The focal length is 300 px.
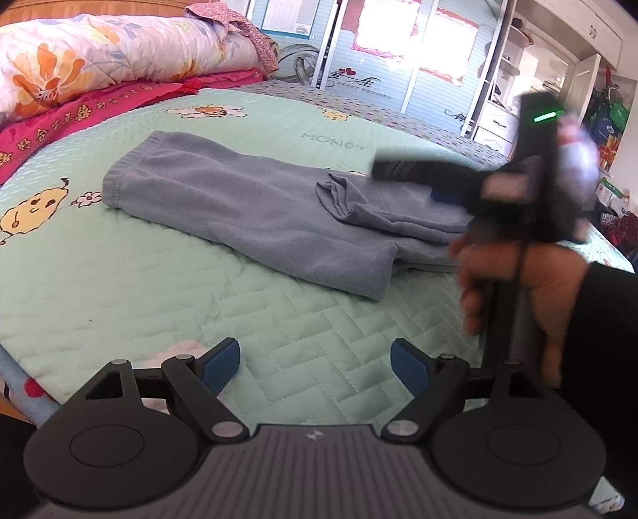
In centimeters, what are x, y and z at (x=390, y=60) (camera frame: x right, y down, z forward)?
(57.3, -157.2, 175.8)

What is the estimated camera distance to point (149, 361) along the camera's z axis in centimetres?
12.8

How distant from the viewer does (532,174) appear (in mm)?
116

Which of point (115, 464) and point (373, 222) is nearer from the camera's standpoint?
point (115, 464)

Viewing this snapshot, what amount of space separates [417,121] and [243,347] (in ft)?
4.550

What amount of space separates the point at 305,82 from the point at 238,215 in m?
2.252

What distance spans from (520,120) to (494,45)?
2.498 meters

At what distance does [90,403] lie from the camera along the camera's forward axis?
5.7 cm

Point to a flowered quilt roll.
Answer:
(99, 60)

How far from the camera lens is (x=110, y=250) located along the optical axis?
0.178 metres

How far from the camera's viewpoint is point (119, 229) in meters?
0.196

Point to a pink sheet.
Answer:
(79, 113)

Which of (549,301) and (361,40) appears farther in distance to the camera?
(361,40)

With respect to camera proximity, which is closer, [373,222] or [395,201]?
[373,222]

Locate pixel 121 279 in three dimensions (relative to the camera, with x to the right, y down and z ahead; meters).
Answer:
(-0.124, 0.006, 0.161)

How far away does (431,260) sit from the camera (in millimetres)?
240

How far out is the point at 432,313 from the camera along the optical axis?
0.205m

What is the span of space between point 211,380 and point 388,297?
143mm

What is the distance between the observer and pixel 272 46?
3.695 feet

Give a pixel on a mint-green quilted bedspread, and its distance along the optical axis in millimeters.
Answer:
(131, 279), 164 millimeters
